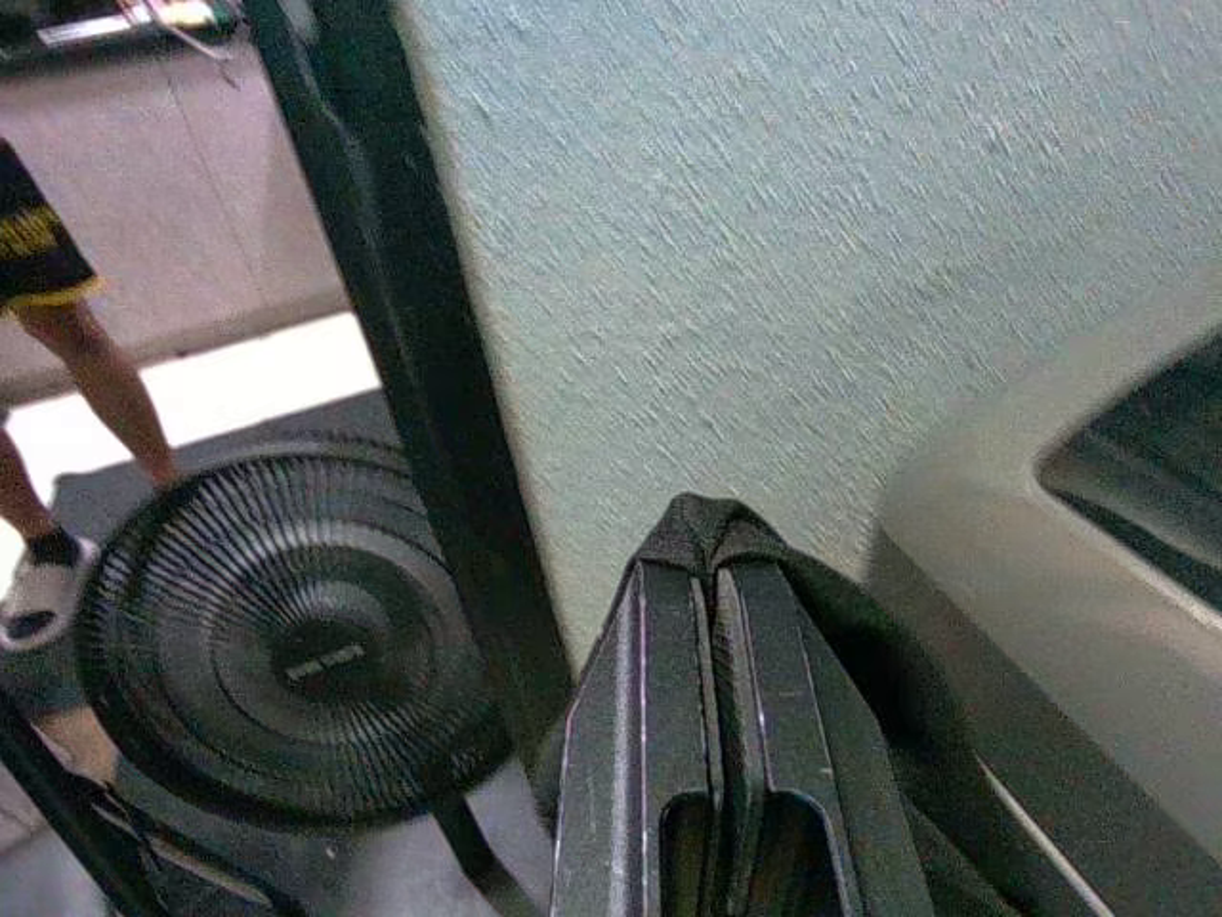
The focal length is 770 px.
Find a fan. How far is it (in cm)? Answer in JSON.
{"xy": [277, 658], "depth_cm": 59.3}
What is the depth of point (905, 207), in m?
0.29
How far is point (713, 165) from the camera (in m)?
0.25
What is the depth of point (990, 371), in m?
0.35
